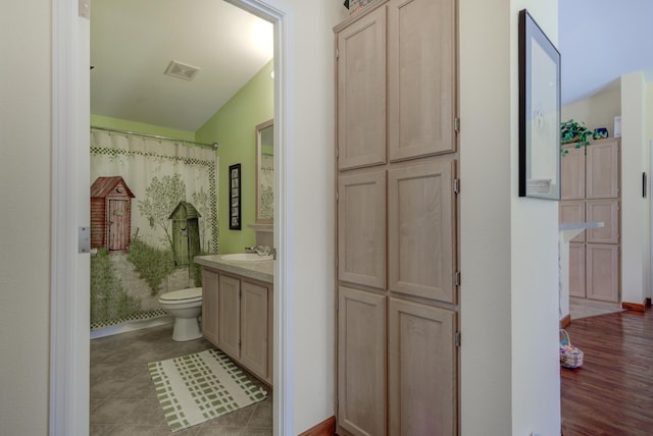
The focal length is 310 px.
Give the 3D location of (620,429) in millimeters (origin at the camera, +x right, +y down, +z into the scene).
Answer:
(1590, 1144, 1693)

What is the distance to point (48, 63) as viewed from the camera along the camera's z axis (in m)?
0.99

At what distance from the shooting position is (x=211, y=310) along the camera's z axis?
271cm

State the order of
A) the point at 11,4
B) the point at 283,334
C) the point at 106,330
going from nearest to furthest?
the point at 11,4 → the point at 283,334 → the point at 106,330

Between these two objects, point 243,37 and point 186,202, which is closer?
point 243,37

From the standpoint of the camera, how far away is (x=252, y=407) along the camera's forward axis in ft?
6.41

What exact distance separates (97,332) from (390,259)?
10.3ft

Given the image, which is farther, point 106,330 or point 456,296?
point 106,330

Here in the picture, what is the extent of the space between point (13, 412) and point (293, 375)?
1021 mm

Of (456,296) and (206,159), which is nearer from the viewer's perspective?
(456,296)

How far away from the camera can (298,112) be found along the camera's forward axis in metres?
1.63

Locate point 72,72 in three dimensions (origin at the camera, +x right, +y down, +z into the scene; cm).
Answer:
(-82, -47, 102)

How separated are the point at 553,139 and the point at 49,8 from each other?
196cm

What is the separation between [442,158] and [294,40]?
3.23ft

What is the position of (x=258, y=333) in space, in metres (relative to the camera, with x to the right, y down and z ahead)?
(-0.45, 0.77, 2.07)

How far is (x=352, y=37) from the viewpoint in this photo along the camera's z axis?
1.64 m

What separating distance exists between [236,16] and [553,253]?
268 cm

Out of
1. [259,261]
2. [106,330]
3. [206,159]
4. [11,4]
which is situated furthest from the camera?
[206,159]

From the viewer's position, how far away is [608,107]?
4.36 metres

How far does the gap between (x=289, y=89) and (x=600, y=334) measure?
3.68 meters

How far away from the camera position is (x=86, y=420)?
106 cm

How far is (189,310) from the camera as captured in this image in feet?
9.78

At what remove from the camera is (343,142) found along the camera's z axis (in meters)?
1.69
